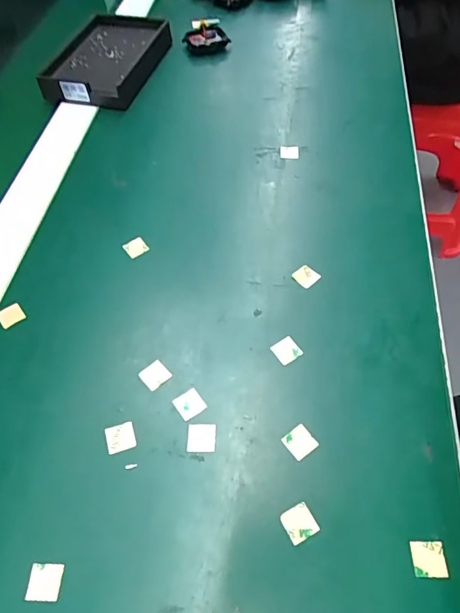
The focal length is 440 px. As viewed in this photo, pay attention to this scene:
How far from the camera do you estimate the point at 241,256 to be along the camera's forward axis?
0.321 metres

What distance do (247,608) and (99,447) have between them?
0.112 meters

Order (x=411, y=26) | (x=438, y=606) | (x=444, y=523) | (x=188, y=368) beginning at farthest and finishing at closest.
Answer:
(x=411, y=26) > (x=188, y=368) > (x=444, y=523) > (x=438, y=606)

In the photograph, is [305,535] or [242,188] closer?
[305,535]

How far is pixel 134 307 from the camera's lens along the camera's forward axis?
30.4cm

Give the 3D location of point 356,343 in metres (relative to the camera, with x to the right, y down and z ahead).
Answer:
(0.081, 0.024, 0.279)

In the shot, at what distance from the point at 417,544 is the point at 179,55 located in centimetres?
50.3

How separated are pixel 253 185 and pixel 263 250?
2.85 inches

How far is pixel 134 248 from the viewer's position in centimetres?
32.9

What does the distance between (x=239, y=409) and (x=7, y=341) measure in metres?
0.158

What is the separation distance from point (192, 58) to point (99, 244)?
0.276 m

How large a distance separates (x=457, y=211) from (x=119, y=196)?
102.5 cm

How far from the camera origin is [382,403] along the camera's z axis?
25.7 cm

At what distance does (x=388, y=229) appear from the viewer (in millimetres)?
336

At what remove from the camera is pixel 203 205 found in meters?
0.354

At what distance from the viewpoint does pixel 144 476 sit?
0.237 meters

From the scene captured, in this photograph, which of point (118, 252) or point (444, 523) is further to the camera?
point (118, 252)

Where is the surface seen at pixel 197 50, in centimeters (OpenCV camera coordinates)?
(-3.5, -27.7, 48.5)

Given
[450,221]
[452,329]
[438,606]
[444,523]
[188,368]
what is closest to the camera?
[438,606]

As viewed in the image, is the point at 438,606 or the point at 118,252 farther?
the point at 118,252

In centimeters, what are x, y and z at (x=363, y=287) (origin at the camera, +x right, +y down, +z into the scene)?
(9.1, -1.3, 30.0)

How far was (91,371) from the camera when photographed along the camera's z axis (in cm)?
27.6

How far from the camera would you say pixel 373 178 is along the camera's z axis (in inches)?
14.59
